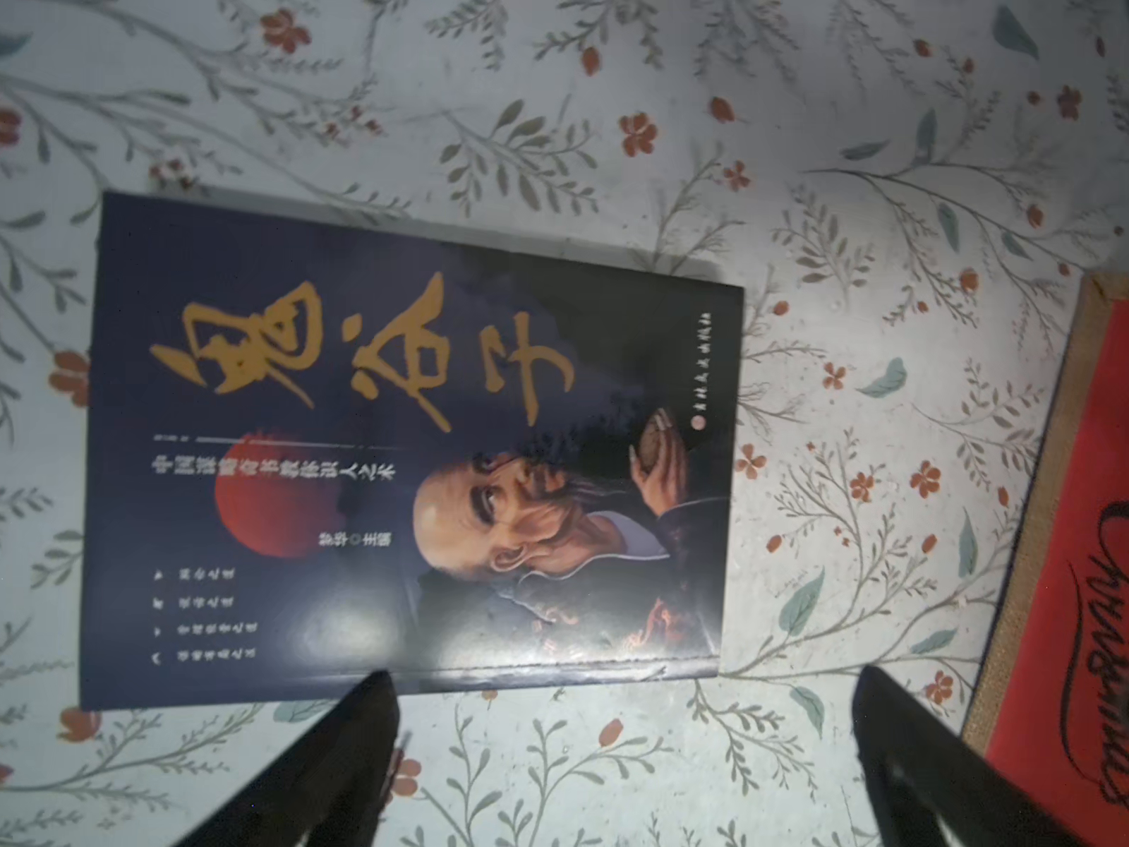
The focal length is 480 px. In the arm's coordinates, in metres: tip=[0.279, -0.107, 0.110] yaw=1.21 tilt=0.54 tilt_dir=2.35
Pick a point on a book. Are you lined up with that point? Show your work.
Book: pixel (413, 439)
Spot straight below the gripper: (564, 570)
Gap right in the picture ≈ -0.053 m
Gap up in the picture ≈ 0.046 m
Picture right, in the arm's axes = (cos(yaw), sin(yaw)) = (cos(1.21), sin(1.21)) = (0.353, 0.936)
Picture up, in the arm's axes = (-sin(yaw), cos(yaw)) = (-0.936, 0.353)
Move = gap right × picture right + gap up × picture up = -0.053 × (0.353, 0.936) + 0.046 × (-0.936, 0.353) = (-0.062, -0.033) m
New position = tip + move = (0.279, -0.107) + (-0.062, -0.033) = (0.217, -0.140) m
Length of the move = √((-0.062)² + (-0.033)²) = 0.070 m
Lined up (within 0.02 m)? 0.070 ≥ 0.02, so no
